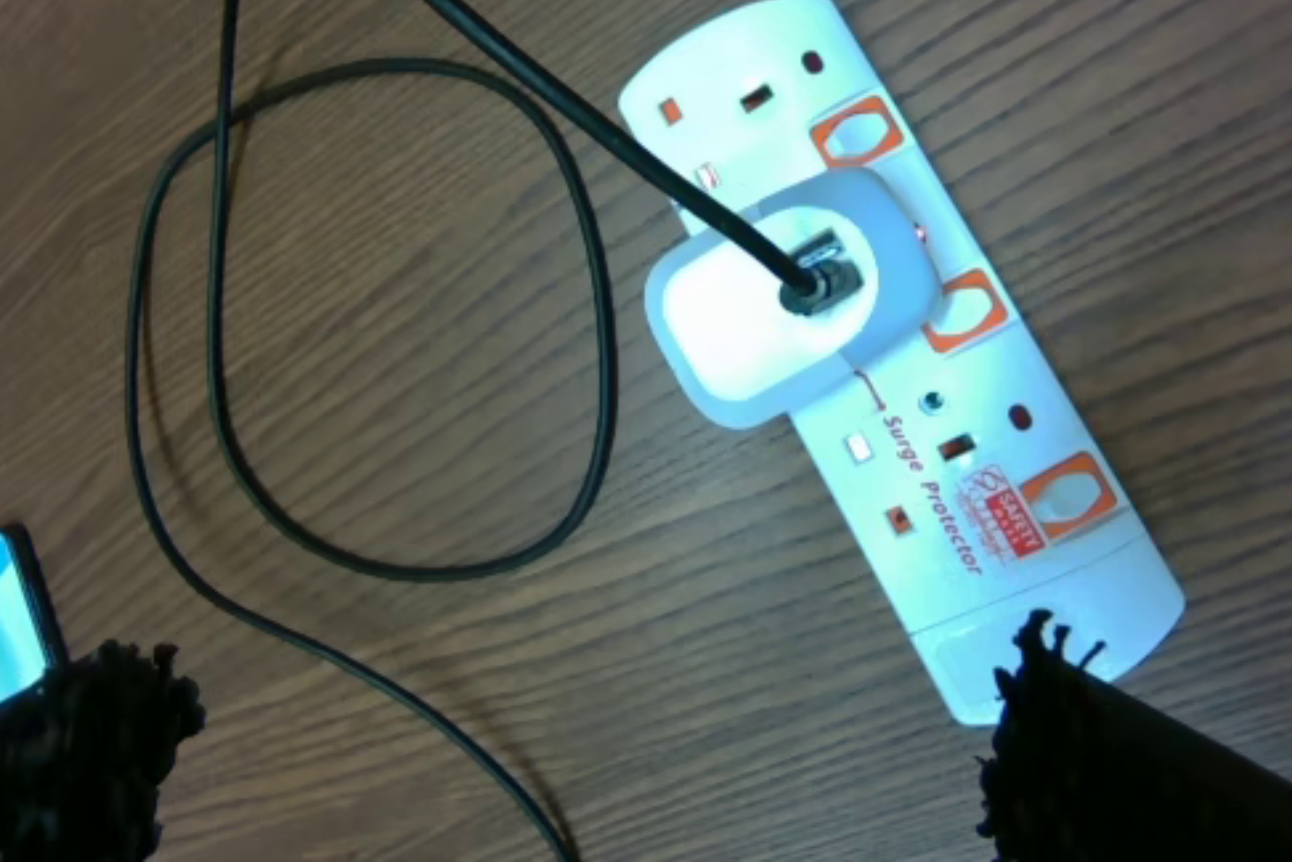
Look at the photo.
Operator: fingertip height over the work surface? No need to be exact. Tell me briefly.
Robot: The tips are 0.18 meters up.
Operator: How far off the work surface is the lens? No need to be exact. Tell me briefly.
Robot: It's 0.27 meters up.
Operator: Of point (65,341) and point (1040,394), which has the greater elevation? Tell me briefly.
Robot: Point (1040,394) is higher.
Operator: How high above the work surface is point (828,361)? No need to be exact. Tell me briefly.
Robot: It's 0.06 meters up.
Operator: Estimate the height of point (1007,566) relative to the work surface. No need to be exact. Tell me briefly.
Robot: Its height is 0.03 meters.
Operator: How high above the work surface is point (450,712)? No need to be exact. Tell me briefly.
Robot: It's 0.00 meters up.
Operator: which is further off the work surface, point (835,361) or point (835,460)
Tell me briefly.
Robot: It's point (835,361).
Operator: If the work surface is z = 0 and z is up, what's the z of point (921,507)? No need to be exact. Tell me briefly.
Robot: Its height is 0.03 meters.
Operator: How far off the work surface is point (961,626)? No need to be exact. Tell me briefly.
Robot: Its height is 0.03 meters.
